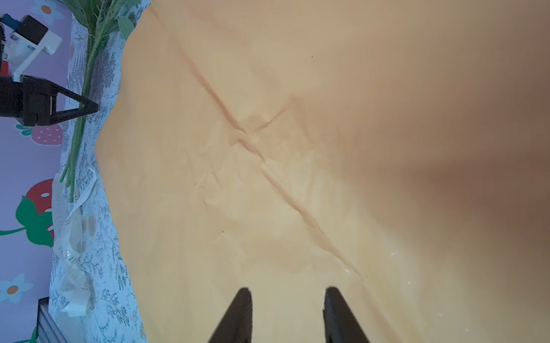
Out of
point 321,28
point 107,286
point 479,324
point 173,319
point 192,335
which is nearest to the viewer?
point 479,324

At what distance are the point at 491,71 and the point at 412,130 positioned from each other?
0.046 meters

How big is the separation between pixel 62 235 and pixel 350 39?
1.924ft

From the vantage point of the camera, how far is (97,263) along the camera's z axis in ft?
1.481

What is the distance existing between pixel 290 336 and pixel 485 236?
148 mm

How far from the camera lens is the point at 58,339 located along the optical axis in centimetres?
56.8

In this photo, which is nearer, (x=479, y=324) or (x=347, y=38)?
(x=479, y=324)

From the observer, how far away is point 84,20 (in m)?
0.461

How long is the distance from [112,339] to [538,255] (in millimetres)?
507

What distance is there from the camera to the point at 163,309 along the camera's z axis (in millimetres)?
311

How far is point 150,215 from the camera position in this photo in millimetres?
338

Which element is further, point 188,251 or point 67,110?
point 67,110

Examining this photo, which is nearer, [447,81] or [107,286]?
[447,81]

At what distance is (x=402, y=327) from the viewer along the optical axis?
14.6 cm

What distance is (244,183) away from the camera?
231 mm

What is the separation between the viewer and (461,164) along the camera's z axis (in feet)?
0.423

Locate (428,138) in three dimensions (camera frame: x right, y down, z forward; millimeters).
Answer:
(89, -18, 139)

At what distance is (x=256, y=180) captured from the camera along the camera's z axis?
0.728ft

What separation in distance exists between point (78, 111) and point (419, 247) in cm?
50.0

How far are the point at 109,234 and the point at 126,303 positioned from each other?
4.36 inches

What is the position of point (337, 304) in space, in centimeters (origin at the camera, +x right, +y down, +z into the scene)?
(2.1, 4.0, 8.2)

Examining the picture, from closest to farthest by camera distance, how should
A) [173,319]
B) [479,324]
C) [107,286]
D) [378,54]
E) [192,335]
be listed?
[479,324], [378,54], [192,335], [173,319], [107,286]

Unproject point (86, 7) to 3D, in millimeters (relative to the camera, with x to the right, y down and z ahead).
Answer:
(-328, -270, 443)
